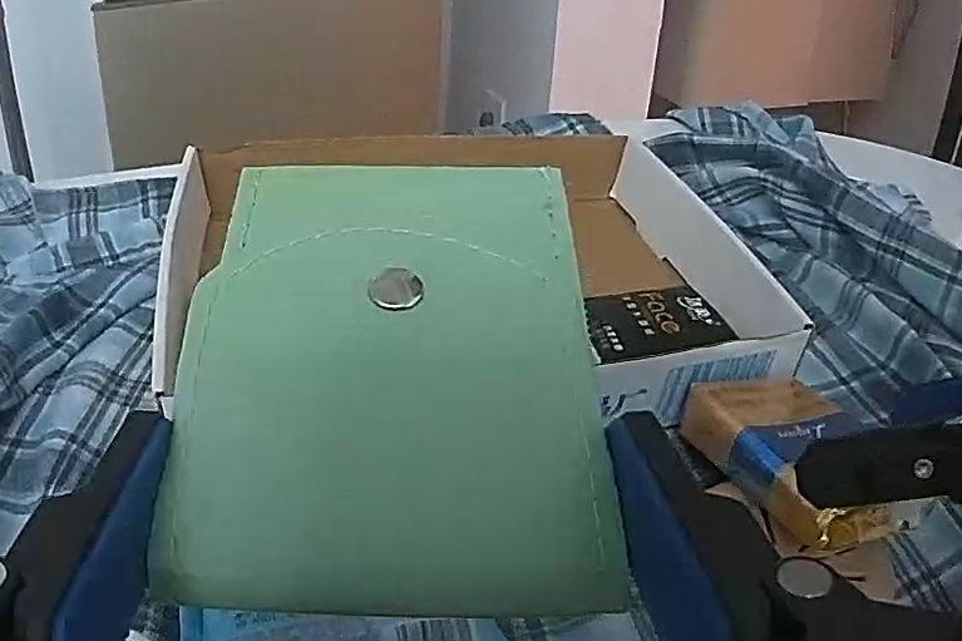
- If a hook dragged the cardboard box located at <646, 237> horizontally until it reached the nearer side edge of the picture, would it move right or left?
- right
- If the cardboard box located at <646, 237> slid sideways at a constant speed, which way, left or right, would get it out of the photo sooner?
- right
